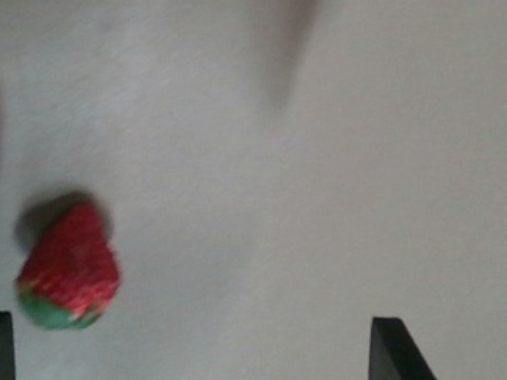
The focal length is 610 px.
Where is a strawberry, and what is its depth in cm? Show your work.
Location: (71, 279)
Endpoints: (39, 324), (104, 227)
Span in the image = sqrt((104 - 39)**2 + (324 - 227)**2) = 117 px
True span ~ 3.5 cm
Depth = focal length * true span / span in the image = 610 * 3.5 / 117 = 18.2 cm
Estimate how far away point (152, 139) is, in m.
0.192
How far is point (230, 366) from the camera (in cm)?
26.5
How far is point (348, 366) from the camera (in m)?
0.286
